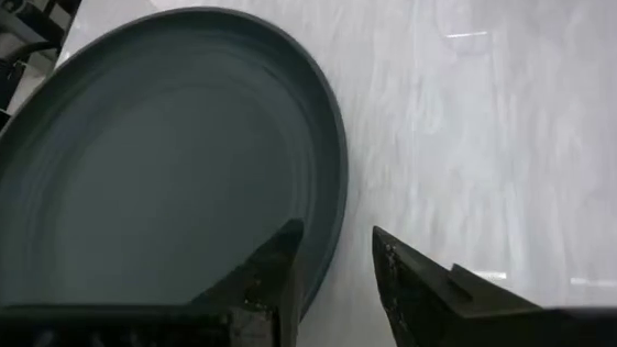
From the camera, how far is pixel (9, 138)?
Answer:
about 19.1 centimeters
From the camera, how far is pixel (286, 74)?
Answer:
about 17.4 centimeters
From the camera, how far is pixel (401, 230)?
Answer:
about 14.5 centimeters
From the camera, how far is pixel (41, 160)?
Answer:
about 19.2 centimeters
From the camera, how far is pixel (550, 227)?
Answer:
about 13.0 centimeters
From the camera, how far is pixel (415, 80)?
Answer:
about 16.6 centimeters
